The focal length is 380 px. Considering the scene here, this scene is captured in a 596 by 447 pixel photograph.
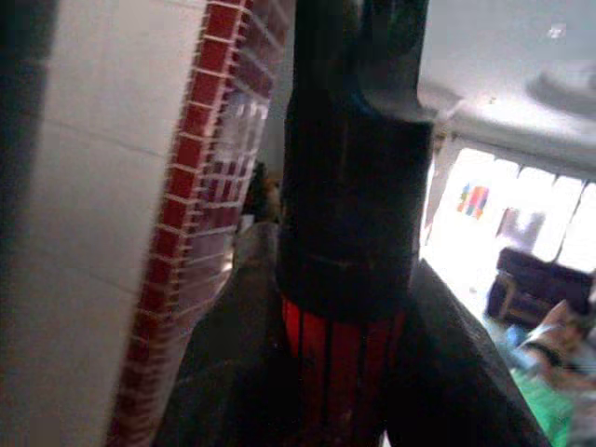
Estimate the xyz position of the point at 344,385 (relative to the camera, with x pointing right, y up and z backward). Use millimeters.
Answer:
(7, -26, -61)

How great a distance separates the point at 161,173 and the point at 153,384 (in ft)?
1.062

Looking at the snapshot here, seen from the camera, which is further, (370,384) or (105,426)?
(105,426)

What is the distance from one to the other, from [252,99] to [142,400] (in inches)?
19.56

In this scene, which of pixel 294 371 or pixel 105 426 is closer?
pixel 294 371

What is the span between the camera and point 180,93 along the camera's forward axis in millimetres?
533

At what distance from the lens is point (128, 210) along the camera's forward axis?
1.906ft

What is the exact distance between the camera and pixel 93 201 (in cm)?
60.1

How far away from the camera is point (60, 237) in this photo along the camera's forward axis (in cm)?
63.0

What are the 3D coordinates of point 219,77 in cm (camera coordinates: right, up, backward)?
(-11.1, 19.6, -51.3)

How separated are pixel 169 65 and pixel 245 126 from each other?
0.445ft

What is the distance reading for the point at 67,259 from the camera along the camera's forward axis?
2.062 feet

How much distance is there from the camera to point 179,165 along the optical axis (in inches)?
21.46

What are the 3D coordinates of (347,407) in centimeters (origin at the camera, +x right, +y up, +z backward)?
(0.8, -3.0, -6.2)

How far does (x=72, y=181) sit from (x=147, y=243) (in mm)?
172

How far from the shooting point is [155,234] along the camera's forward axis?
56.8 cm

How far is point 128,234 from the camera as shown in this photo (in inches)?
23.01

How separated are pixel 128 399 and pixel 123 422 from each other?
0.120 ft

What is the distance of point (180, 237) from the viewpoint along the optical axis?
554 millimetres

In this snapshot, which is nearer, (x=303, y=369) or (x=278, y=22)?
(x=303, y=369)

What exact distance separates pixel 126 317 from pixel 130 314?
11 millimetres
